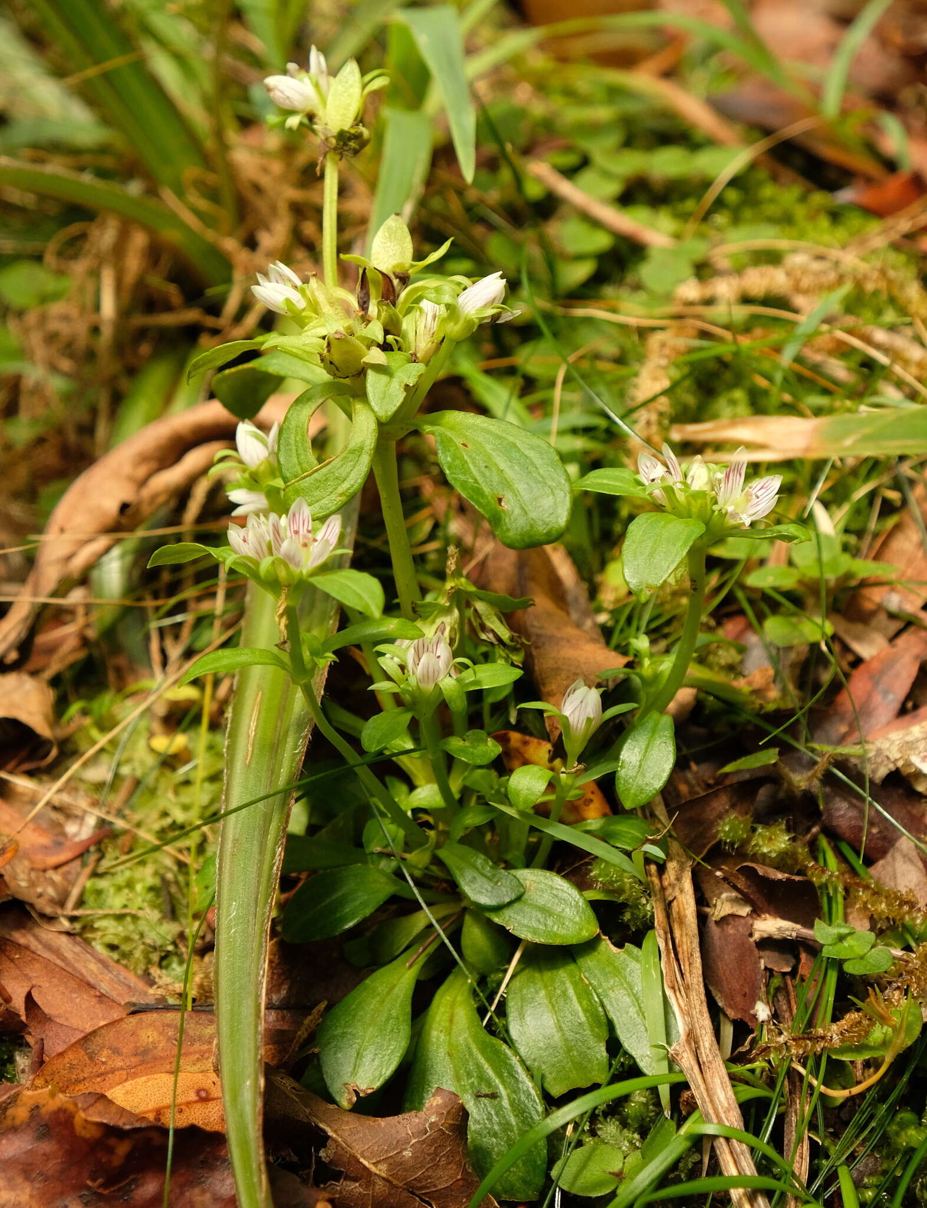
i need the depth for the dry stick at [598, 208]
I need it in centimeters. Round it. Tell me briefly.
Roughly 40 cm from the viewpoint.
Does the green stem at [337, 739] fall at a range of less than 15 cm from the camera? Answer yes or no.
No
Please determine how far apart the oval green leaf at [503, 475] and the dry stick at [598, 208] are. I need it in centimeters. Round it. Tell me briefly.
Best guess: 21 cm.
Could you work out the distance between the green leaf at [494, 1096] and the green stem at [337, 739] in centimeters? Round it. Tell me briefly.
approx 7 cm
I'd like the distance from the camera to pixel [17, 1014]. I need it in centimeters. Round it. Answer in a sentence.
The camera is 26 cm from pixel [17, 1014].
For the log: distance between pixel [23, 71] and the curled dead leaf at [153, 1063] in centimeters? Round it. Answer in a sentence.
I'd say 35 cm.
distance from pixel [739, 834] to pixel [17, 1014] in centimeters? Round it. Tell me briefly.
Looks like 15 cm.
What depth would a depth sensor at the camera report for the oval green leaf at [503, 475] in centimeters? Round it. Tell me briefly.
Approximately 22 cm.
